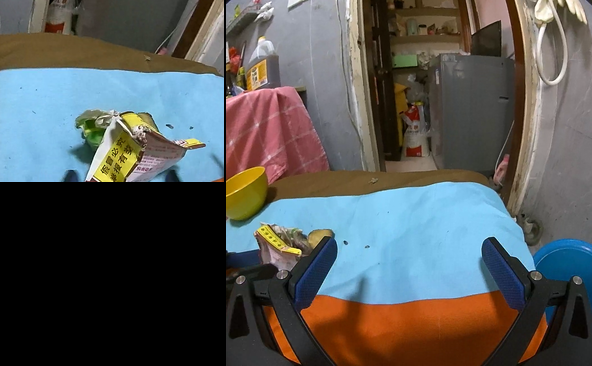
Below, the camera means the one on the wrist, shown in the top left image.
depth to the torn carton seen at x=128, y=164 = 3.9 inches
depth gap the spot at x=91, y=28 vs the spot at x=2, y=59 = 40.3 inches
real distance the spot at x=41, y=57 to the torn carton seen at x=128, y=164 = 6.2 inches
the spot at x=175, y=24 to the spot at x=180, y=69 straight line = 41.2 inches
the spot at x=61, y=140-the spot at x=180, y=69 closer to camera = the spot at x=61, y=140
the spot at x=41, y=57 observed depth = 8.0 inches
